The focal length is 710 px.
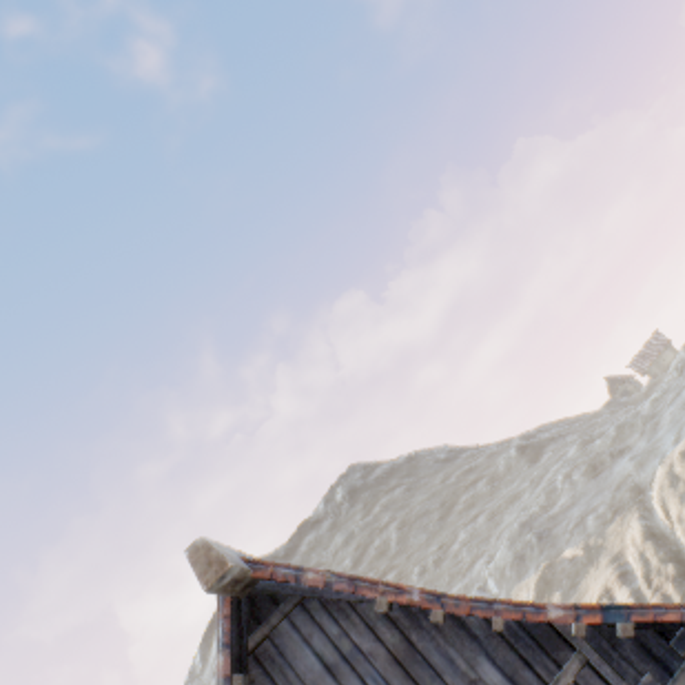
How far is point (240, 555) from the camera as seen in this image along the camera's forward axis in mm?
5992

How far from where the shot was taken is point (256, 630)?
587 centimetres

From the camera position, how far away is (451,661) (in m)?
5.48

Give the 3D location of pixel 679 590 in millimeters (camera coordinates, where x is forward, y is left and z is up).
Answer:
(36050, -17439, -12422)

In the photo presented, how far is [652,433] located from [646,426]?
4793 millimetres

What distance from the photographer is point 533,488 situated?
254 ft

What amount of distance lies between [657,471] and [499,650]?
48.5 m

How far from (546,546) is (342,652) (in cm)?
5611

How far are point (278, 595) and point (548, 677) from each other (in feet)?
6.97

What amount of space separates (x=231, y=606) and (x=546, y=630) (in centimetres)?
235

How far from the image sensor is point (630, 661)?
5.20 meters

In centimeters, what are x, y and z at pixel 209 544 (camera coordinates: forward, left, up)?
(542, 88, -138)

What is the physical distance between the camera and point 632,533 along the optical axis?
149 feet

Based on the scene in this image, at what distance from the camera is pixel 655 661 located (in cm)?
516

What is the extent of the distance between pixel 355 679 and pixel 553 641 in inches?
58.2

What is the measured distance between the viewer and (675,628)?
516 centimetres

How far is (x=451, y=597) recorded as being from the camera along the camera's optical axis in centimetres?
542

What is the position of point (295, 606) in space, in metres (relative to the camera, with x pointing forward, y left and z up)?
(5.87, 0.29, -1.98)
